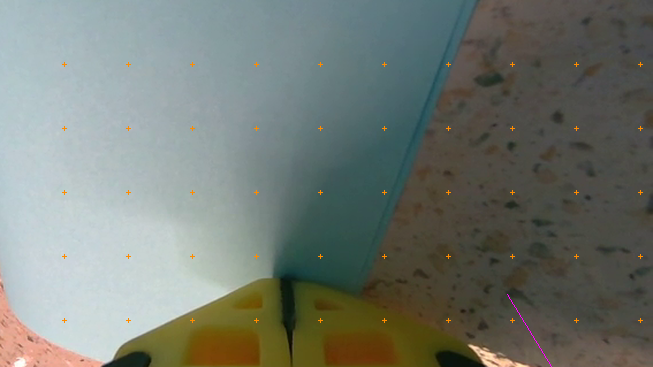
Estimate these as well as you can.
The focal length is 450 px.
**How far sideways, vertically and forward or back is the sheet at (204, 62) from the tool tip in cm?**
The three-part move needed to put the fingertips on the sheet at (204, 62) is 1.5 cm left, 5.0 cm up and 0.6 cm forward.

